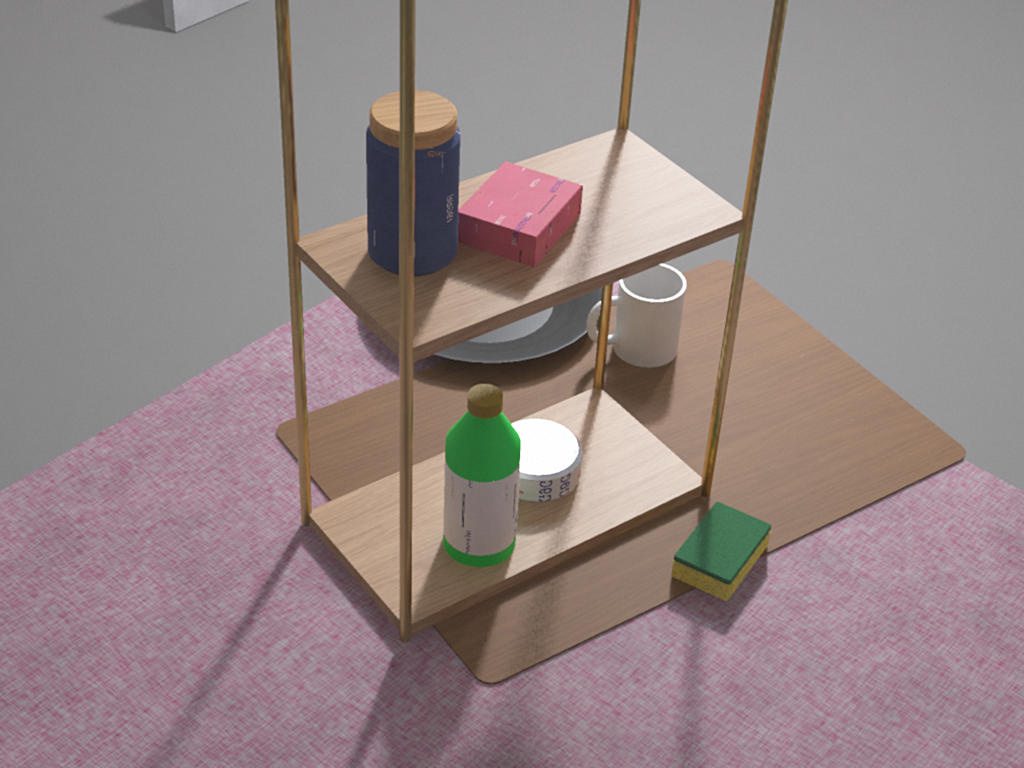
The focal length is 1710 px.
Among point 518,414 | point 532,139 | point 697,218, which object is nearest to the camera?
point 697,218

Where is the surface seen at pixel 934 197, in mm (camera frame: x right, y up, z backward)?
(802, 354, -3250)

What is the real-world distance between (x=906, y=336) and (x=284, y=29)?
1.868 meters

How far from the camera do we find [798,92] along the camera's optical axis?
11.609ft

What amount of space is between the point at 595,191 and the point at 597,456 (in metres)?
0.302

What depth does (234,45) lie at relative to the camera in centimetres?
359.2

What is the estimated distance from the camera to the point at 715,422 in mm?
1563

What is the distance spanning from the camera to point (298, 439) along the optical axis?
4.933ft

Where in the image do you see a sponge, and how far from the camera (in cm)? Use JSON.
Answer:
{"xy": [721, 550], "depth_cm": 152.9}

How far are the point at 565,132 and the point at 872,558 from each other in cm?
193.4

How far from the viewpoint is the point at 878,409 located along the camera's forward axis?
1.733m

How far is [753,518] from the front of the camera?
1563 millimetres

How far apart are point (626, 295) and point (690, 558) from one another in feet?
1.066

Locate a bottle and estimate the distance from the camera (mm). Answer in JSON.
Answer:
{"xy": [481, 482], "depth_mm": 1454}

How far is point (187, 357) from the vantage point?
278.5 cm

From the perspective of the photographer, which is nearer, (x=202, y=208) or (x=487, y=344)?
(x=487, y=344)

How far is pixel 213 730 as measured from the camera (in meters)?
1.388

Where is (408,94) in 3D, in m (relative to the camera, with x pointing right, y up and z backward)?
(-0.068, 0.190, -1.126)
